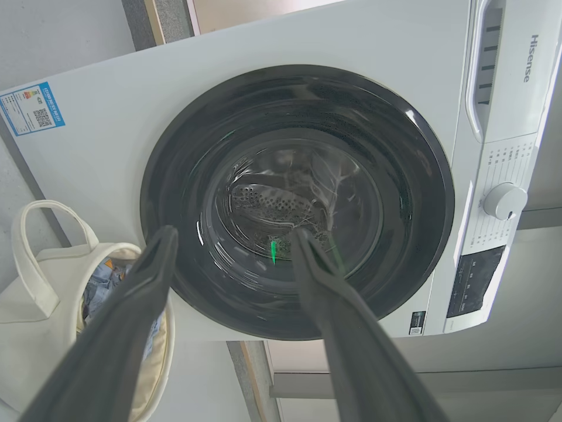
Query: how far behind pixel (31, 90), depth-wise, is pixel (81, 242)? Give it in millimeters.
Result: 129 mm
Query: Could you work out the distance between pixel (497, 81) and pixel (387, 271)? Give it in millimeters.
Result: 324 mm
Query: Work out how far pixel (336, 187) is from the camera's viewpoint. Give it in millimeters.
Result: 506 mm
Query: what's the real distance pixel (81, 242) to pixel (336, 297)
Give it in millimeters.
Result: 596 mm
